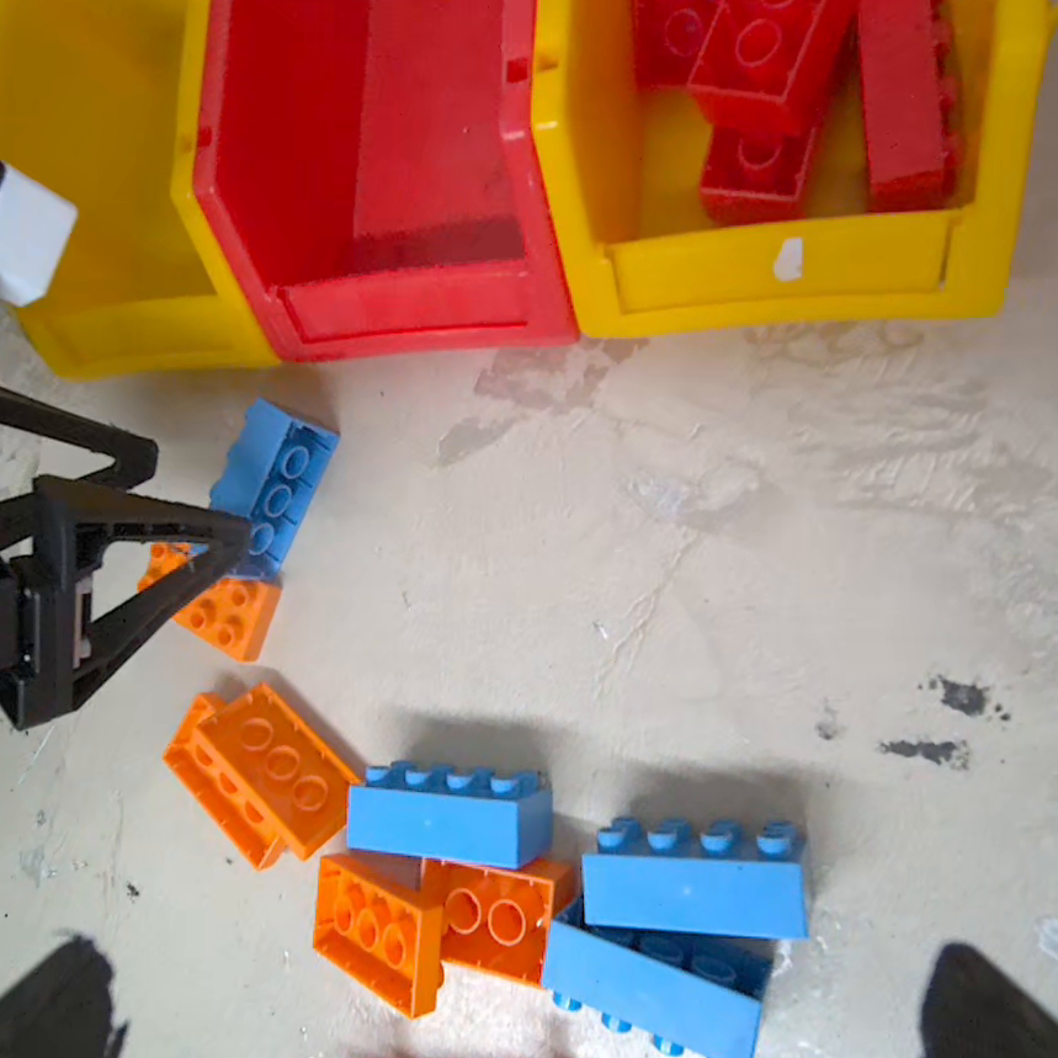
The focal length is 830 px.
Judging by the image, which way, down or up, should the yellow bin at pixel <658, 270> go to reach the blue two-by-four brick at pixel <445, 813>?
down
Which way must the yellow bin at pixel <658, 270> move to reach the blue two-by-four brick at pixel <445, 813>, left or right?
left
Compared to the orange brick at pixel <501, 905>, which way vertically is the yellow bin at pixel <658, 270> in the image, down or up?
up
